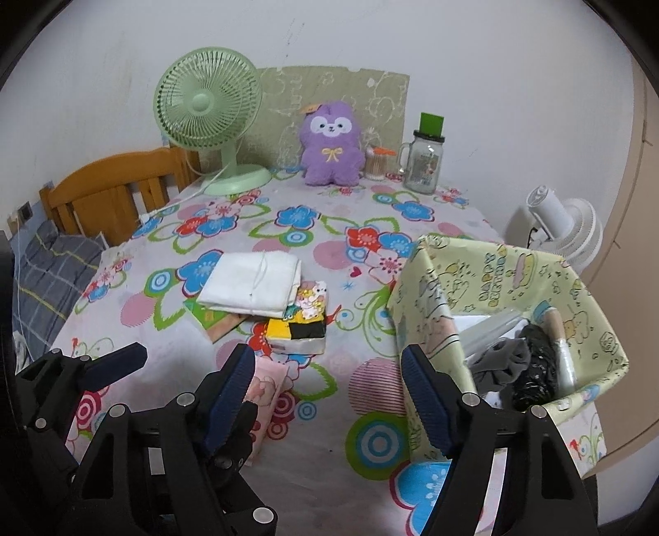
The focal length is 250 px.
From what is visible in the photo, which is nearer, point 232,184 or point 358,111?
point 232,184

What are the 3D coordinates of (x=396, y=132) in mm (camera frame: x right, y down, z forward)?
(180, -393, 563)

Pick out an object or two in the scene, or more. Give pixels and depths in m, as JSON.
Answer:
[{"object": "cartoon-papered box", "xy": [494, 280], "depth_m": 0.210}, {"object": "grey cloth", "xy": [503, 363], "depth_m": 0.156}, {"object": "black bag", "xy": [536, 371], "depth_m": 0.157}]

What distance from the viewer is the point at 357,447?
163mm

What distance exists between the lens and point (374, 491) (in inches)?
5.31

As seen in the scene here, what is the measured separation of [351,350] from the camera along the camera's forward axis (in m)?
0.230

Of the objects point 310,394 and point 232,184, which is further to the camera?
point 232,184

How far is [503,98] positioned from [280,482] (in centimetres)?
89.8

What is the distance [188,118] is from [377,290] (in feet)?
1.448

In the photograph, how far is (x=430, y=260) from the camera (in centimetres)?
16.7

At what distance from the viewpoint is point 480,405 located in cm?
6.4

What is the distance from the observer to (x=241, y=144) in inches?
23.29

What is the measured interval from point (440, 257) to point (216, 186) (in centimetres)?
48.9

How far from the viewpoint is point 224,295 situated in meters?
0.216

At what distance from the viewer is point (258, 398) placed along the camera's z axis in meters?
0.181

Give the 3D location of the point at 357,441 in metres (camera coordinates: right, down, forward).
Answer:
(0.023, 0.121, 0.166)

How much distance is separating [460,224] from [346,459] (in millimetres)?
438

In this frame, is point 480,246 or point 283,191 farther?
point 283,191
